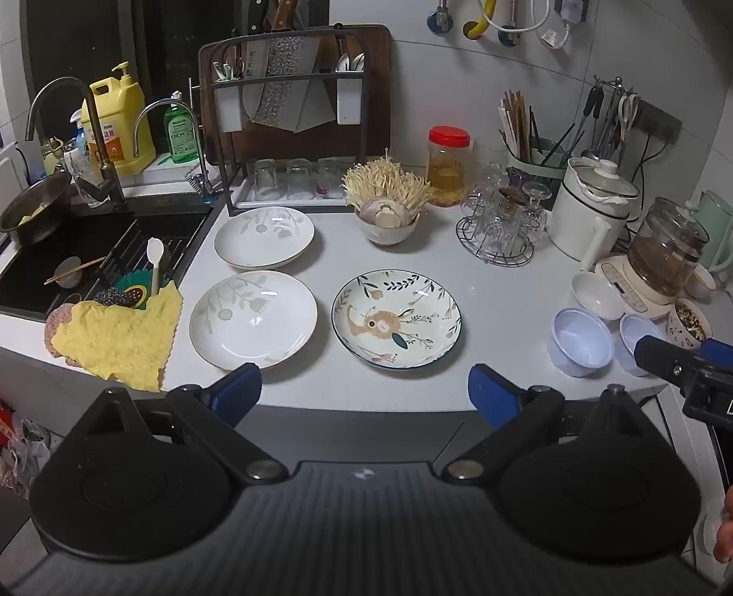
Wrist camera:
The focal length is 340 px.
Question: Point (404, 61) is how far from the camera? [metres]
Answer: Roughly 0.631 metres.

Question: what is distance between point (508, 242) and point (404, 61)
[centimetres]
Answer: About 45.0 centimetres, straight-line.

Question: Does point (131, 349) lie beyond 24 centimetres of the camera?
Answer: yes

